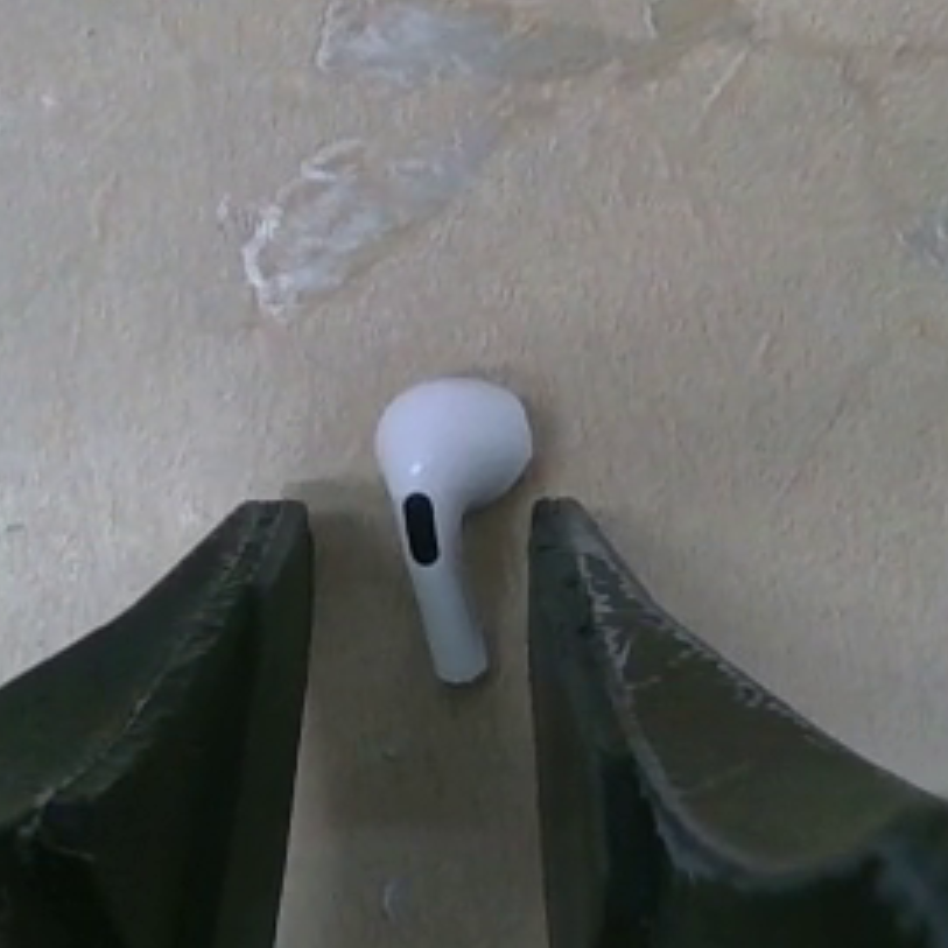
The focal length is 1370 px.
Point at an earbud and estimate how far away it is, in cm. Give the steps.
Pixel: (456, 432)
Opposite edges: (453, 379), (453, 683)
Apparent span = 683 - 379 = 304 px
Physical span ≈ 3.3 cm
Depth = focal length × physical span / apparent span = 1370 × 3.3 / 304 = 14.9 cm
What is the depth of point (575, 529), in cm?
12.9
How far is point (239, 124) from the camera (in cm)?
15.6
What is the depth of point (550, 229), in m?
0.154
